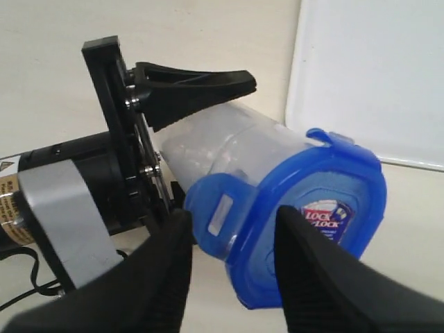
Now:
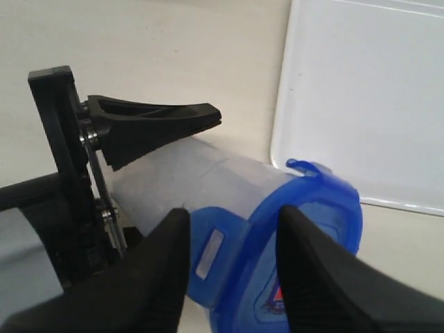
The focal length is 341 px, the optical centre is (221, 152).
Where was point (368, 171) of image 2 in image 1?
[362, 135]
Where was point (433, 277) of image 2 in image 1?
[422, 227]
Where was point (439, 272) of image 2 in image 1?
[427, 222]
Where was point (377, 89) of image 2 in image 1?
[370, 63]
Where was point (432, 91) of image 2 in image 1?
[422, 62]
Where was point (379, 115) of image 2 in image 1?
[373, 86]
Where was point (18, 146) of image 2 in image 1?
[66, 122]
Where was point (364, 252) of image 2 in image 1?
hidden
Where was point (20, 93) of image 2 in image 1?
[66, 79]
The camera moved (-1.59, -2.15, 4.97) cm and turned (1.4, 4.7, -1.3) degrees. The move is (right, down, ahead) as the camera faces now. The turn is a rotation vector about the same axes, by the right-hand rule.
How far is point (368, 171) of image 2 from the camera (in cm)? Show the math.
Match in image 1: (362, 135)
Lens distortion: small
With the camera's turn undone = (362, 135) rotated by (-1.4, -4.7, 1.3) degrees = (330, 147)
Shift in x = 330 - 368 = -38 px
Pixels from centre = 330 - 221 = 109 px
Depth = (focal length * move right - pixels from centre * move ahead) / shift = (341 * (-1.59) - 109 * 4.97) / (-38) = (-542.19 - 541.73) / (-38) = -1083.92 / (-38) = 28.5 cm
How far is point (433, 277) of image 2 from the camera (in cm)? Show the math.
Match in image 1: (422, 227)
Lens distortion: small
With the camera's turn undone = (422, 227) rotated by (-1.4, -4.7, 1.3) degrees = (385, 236)
Shift in x = 385 - 433 = -48 px
Pixels from centre = 385 - 221 = 164 px
Depth = (focal length * move right - pixels from centre * move ahead) / shift = (341 * (-1.59) - 164 * 4.97) / (-48) = (-542.19 - 815.08) / (-48) = -1357.27 / (-48) = 28.3 cm
